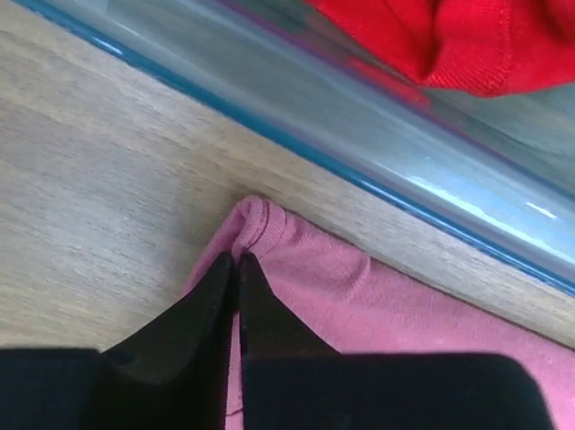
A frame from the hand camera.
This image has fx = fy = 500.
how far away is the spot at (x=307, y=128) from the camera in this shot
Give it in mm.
The camera is 146 mm from the spot at (x=307, y=128).

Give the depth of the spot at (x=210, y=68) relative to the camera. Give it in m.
Around 0.138 m.

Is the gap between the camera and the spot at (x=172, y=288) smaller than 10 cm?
No.

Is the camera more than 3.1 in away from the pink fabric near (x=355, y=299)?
Yes.

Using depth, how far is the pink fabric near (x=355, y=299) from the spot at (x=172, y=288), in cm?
Roughly 5.8 cm in a straight line.

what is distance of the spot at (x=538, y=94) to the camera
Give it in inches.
I'd say 5.9 in.

